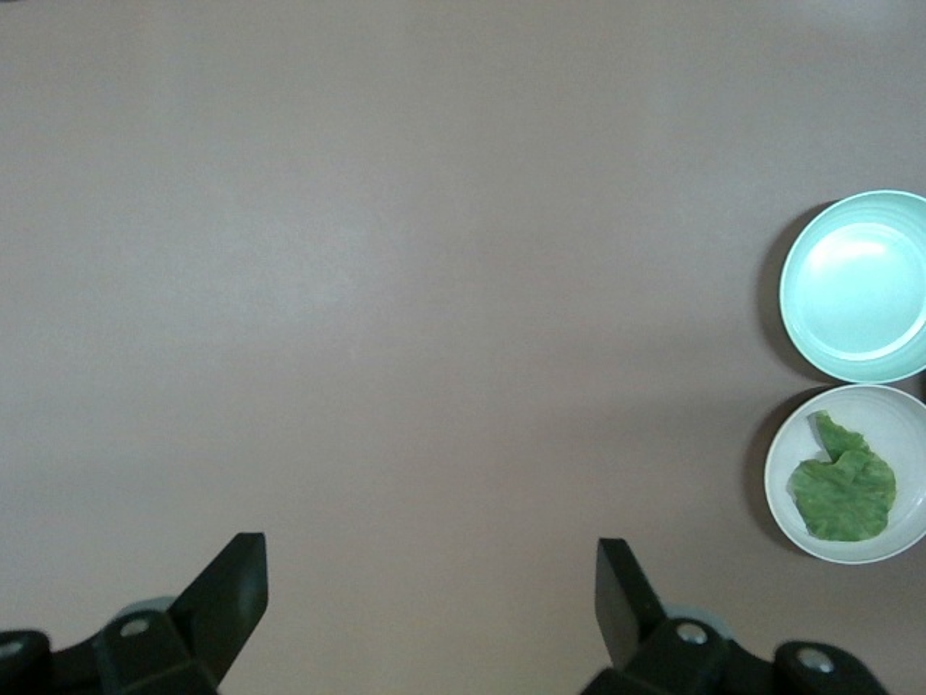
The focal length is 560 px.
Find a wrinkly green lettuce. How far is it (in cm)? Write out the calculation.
Location: (844, 495)
Opposite edges: (824, 538), (862, 438)
Size in pixels = √((862 − 824)² + (538 − 438)²) = 107 px
True size ≈ 11.6 cm
Depth = focal length × true size ÷ size in pixels = 560 × 11.6 ÷ 107 = 60.7 cm
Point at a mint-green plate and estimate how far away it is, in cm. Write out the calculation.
Location: (854, 275)
Opposite edges: (852, 196), (852, 381)
Size in pixels = 381 − 196 = 185 px
True size ≈ 19.1 cm
Depth = focal length × true size ÷ size in pixels = 560 × 19.1 ÷ 185 = 57.8 cm
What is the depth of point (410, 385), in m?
0.617
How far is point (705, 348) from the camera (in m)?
0.606
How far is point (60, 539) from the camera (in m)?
0.644
